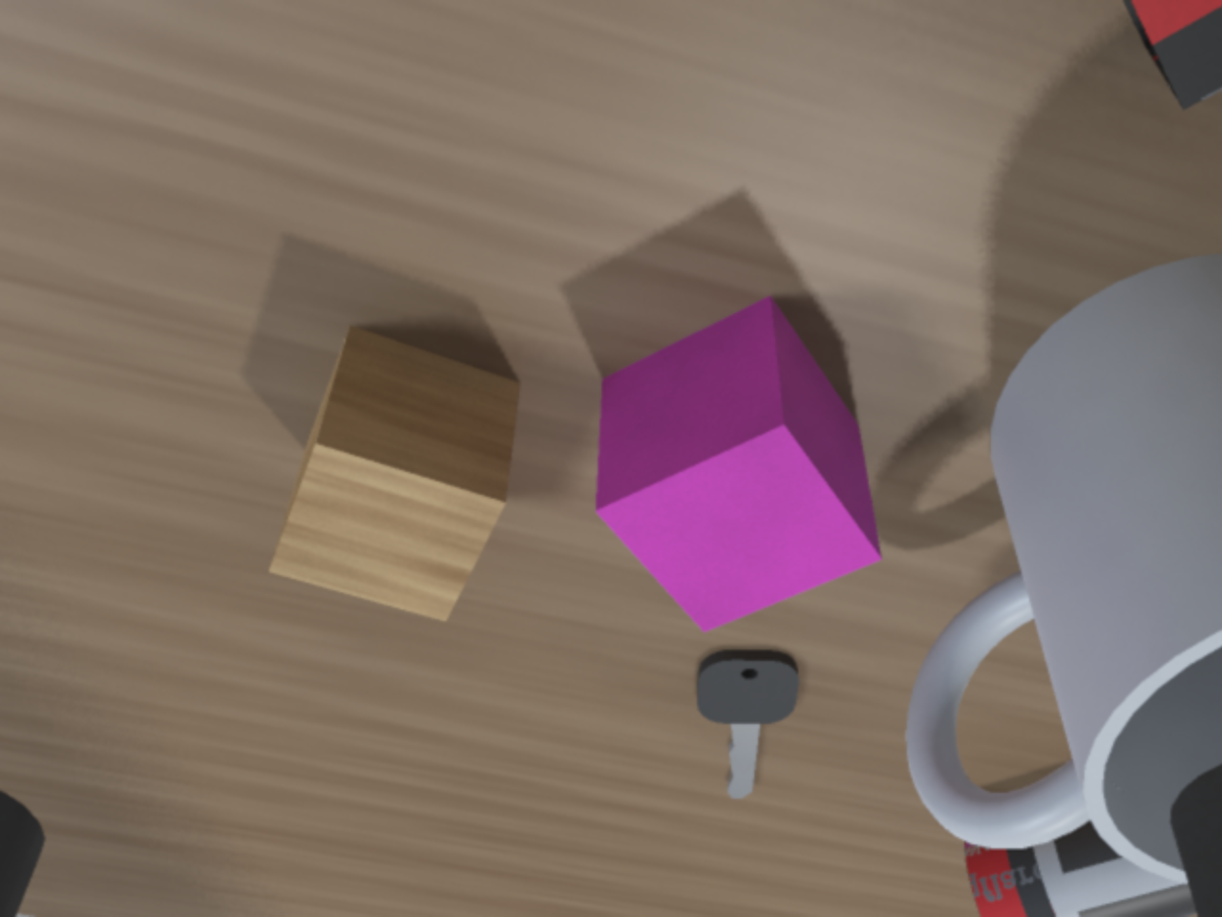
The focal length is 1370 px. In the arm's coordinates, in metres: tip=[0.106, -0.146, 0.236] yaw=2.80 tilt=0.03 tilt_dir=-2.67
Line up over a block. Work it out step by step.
Block: at (734, 469)
Going straight down, the gripper lands at: (630, 24)
Error right in the picture ≈ 0.015 m
Error up in the picture ≈ -0.063 m
Picture right, in the arm's axes = (cos(yaw), sin(yaw)) = (cos(2.80), sin(2.80)) = (-0.942, 0.335)
Picture up, in the arm's axes = (-sin(yaw), cos(yaw)) = (-0.335, -0.942)
Move = error right × picture right + error up × picture up = 0.015 × (-0.942, 0.335) + (-0.063) × (-0.335, -0.942) = (0.007, 0.064) m
New position = tip + move = (0.106, -0.146) + (0.007, 0.064) = (0.113, -0.082) m
Distance to move = √(0.007² + 0.064²) = 0.064 m
Lined up before the move (within 0.02 m)? 0.064 ≥ 0.02, so no
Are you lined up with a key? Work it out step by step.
Key: at (745, 702)
Going straight down, the gripper lands at: (630, 24)
Error right in the picture ≈ 0.017 m
Error up in the picture ≈ -0.167 m
Picture right, in the arm's axes = (cos(yaw), sin(yaw)) = (cos(2.80), sin(2.80)) = (-0.942, 0.335)
Picture up, in the arm's axes = (-sin(yaw), cos(yaw)) = (-0.335, -0.942)
Move = error right × picture right + error up × picture up = 0.017 × (-0.942, 0.335) + (-0.167) × (-0.335, -0.942) = (0.040, 0.163) m
New position = tip + move = (0.106, -0.146) + (0.040, 0.163) = (0.146, 0.017) m
Distance to move = √(0.040² + 0.163²) = 0.168 m
Lined up (within 0.02 m)? 0.168 ≥ 0.02, so no
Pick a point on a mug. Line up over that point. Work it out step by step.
Mug: at (1211, 528)
Going straight down, the gripper lands at: (630, 24)
Error right in the picture ≈ 0.085 m
Error up in the picture ≈ -0.055 m
Picture right, in the arm's axes = (cos(yaw), sin(yaw)) = (cos(2.80), sin(2.80)) = (-0.942, 0.335)
Picture up, in the arm's axes = (-sin(yaw), cos(yaw)) = (-0.335, -0.942)
Move = error right × picture right + error up × picture up = 0.085 × (-0.942, 0.335) + (-0.055) × (-0.335, -0.942) = (-0.062, 0.080) m
New position = tip + move = (0.106, -0.146) + (-0.062, 0.080) = (0.044, -0.066) m
Distance to move = √((-0.062)² + 0.080²) = 0.101 m
Lined up before the move (within 0.02 m)? 0.101 ≥ 0.02, so no
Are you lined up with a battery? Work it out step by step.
Battery: at (1070, 881)
Going straight down, the gripper lands at: (630, 24)
Error right in the picture ≈ 0.096 m
Error up in the picture ≈ -0.212 m
Picture right, in the arm's axes = (cos(yaw), sin(yaw)) = (cos(2.80), sin(2.80)) = (-0.942, 0.335)
Picture up, in the arm's axes = (-sin(yaw), cos(yaw)) = (-0.335, -0.942)
Move = error right × picture right + error up × picture up = 0.096 × (-0.942, 0.335) + (-0.212) × (-0.335, -0.942) = (-0.019, 0.232) m
New position = tip + move = (0.106, -0.146) + (-0.019, 0.232) = (0.087, 0.086) m
Distance to move = √((-0.019)² + 0.232²) = 0.233 m
Lined up (within 0.02 m)? 0.233 ≥ 0.02, so no
